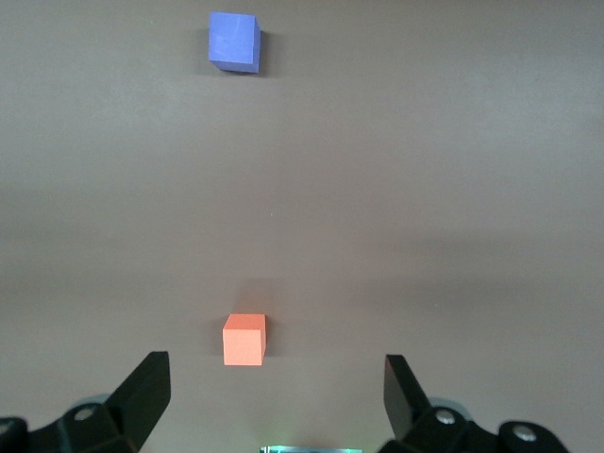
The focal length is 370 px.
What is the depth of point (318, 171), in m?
0.578
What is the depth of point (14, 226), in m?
0.597
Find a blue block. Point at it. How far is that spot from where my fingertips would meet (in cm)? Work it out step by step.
Where the fingertips would meet: pixel (280, 360), depth ≈ 16.4 cm
Blue block: pixel (233, 51), depth ≈ 48.6 cm
Forward = object depth - fingertip depth = 48.6 - 16.4 = 32.2 cm
Right of the fingertips ≈ -8.4 cm
Down from the fingertips ≈ -29.6 cm
Straight-line distance = √(forward² + right² + down²) = √(32.2² + (-8.4)² + (-29.6)²) = 44.5 cm
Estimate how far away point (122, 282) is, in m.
0.617
